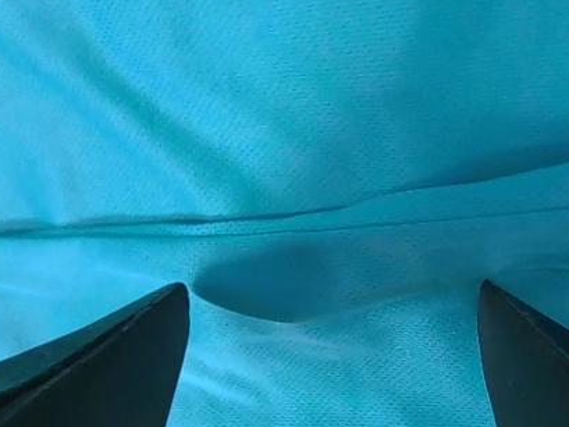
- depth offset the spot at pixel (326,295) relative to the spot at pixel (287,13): 1.1in
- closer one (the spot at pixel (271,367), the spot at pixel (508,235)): the spot at pixel (508,235)
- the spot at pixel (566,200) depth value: 4.7in
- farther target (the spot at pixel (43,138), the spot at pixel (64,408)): the spot at pixel (43,138)
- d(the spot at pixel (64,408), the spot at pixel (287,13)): 3.7in
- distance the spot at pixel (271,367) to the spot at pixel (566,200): 4.0in
